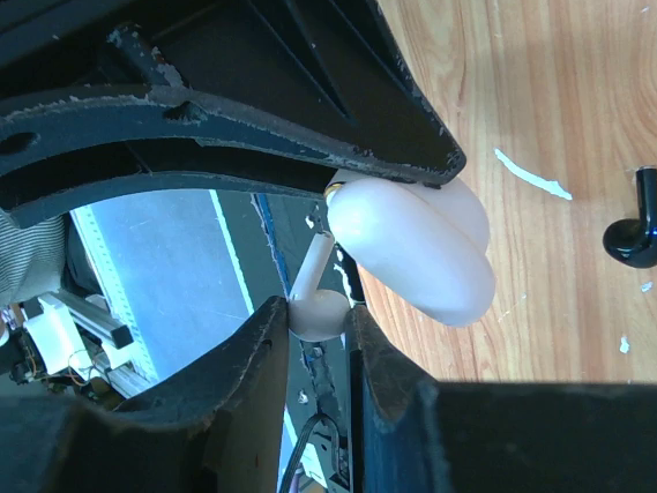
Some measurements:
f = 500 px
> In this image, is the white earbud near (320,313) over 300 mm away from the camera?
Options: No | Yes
No
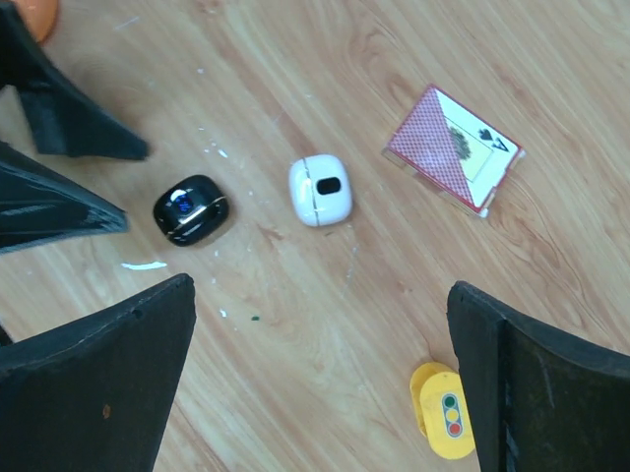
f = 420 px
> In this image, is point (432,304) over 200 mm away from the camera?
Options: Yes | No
Yes
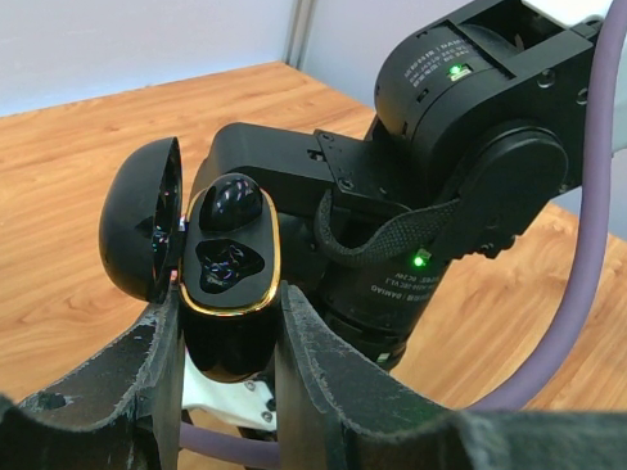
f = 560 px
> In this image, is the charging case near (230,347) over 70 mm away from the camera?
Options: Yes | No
Yes
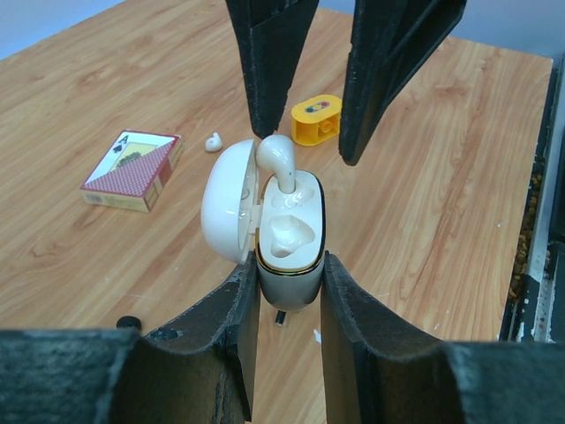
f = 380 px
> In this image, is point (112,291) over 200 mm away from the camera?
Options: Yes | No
Yes
